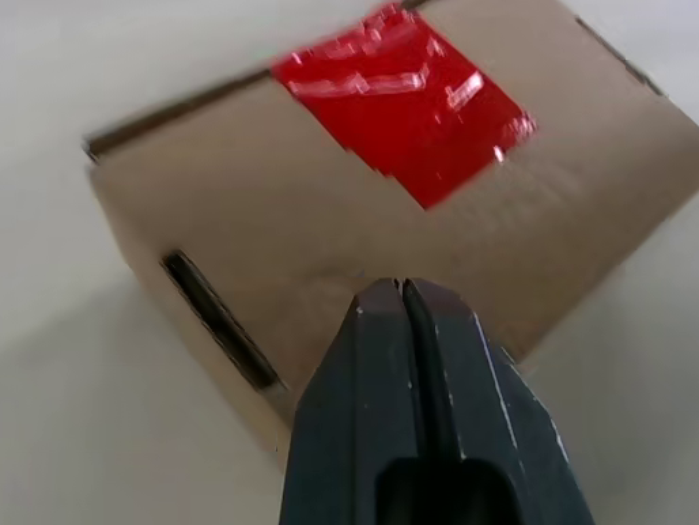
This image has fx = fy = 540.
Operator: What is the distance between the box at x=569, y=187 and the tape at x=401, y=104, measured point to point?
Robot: Around 4.5 cm, point to point.
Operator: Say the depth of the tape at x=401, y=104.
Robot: Estimated at 13.0 cm.
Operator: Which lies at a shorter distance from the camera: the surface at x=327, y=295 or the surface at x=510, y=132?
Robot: The surface at x=327, y=295 is the nearer one.
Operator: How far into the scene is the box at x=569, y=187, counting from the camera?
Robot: Looks like 12.6 cm.
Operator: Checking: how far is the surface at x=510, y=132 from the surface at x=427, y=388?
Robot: They're about 8.6 cm apart.
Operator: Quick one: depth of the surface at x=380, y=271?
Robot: It's 10.9 cm away.
